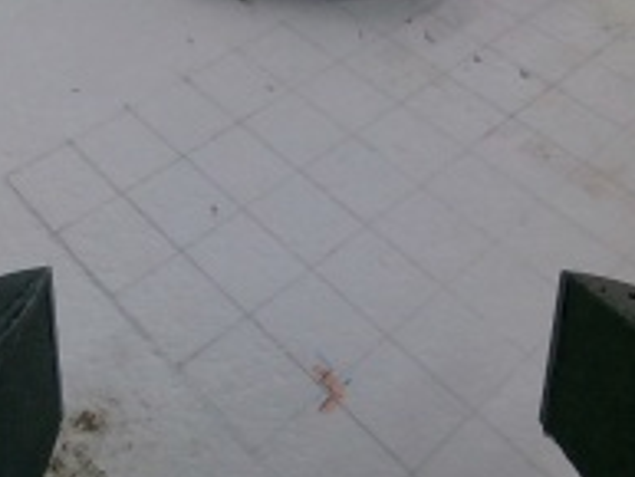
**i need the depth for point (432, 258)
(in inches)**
roughly 6.9 in

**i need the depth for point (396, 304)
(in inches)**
roughly 6.5 in

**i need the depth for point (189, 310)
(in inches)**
roughly 6.2 in

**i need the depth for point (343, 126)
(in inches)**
roughly 7.9 in

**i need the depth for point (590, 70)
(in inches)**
roughly 8.9 in

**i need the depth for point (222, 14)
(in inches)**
roughly 8.9 in

